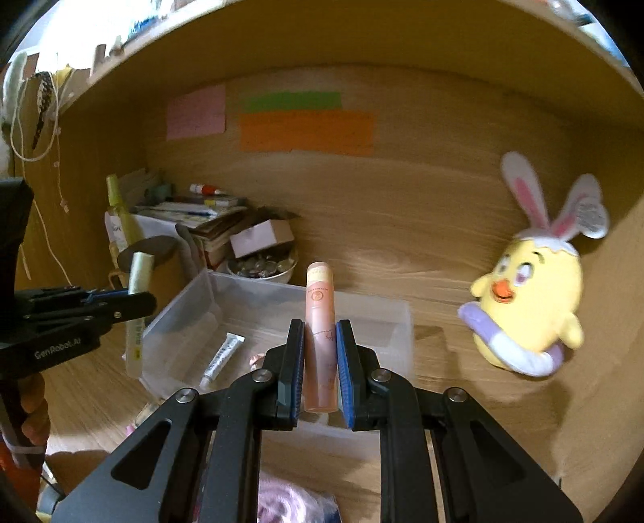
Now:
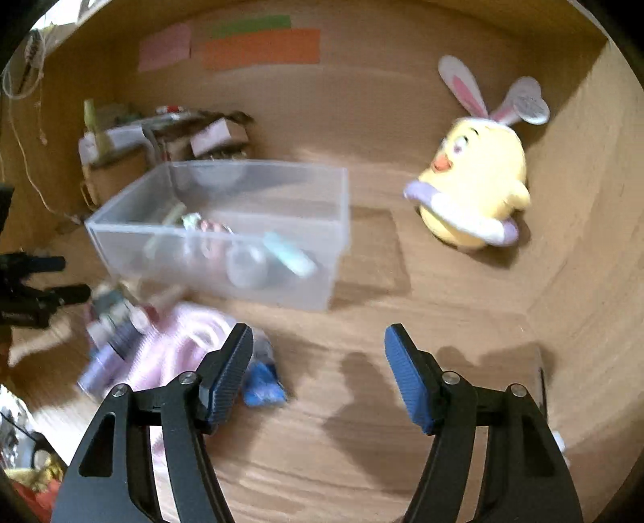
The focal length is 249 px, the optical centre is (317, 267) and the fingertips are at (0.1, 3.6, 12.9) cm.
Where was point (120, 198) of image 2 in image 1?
[163, 315]
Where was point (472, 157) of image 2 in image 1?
[535, 288]
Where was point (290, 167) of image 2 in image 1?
[348, 297]
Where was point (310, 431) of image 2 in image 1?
out of view
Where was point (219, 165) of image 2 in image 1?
[268, 285]
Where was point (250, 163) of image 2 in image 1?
[304, 288]
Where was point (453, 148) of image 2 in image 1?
[516, 275]
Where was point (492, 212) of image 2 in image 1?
[545, 345]
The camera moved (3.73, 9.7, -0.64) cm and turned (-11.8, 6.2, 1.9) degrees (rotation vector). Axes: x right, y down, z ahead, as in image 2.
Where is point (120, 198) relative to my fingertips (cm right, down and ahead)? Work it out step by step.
Same point in image 1: (163, 315)
Lens distortion: too large to triangulate
Depth by eye: about 20.9 cm
Right of the camera: about -22.4 cm
Down from the camera: about -7.8 cm
From the fingertips = (right, down, depth) - fingertips = (-22.4, -7.8, 20.9) - (0.1, 3.6, 12.9) = (-22.5, -11.4, 8.0) cm
If I closed now, would that point be between the fingertips? no
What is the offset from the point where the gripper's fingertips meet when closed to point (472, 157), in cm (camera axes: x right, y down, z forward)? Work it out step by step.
Same point in image 1: (535, 288)
Lens distortion: too large to triangulate
Depth by eye: about 21.8 cm
Right of the camera: about 17.3 cm
Down from the camera: about -12.3 cm
From the fingertips = (right, down, depth) - fingertips = (17.3, -12.3, 21.8) - (0.1, 3.6, 12.9) = (17.2, -15.9, 8.9) cm
If I closed now, would that point be between the fingertips? no
